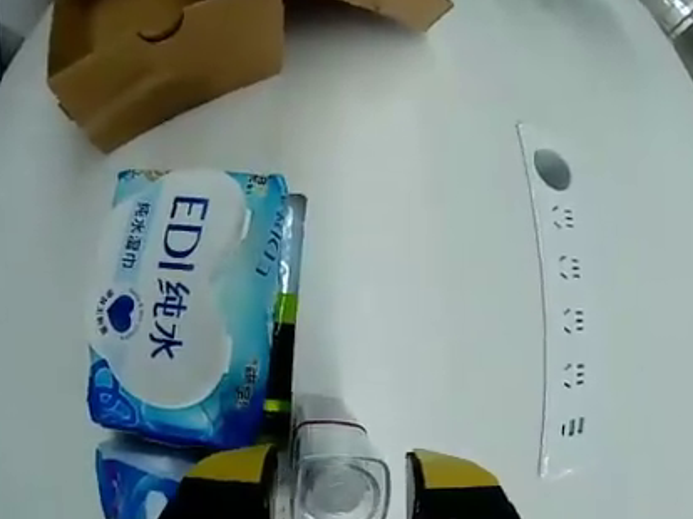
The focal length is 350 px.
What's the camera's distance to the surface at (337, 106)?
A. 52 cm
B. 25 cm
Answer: B.
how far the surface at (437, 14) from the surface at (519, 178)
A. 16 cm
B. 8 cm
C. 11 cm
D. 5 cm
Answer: A.
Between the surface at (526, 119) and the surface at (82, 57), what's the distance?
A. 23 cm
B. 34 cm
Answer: B.
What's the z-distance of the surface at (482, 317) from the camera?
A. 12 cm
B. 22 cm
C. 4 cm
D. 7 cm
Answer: B.
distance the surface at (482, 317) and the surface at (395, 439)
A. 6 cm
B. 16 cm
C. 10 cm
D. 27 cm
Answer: C.
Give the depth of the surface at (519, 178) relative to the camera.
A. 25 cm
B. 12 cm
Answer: A.
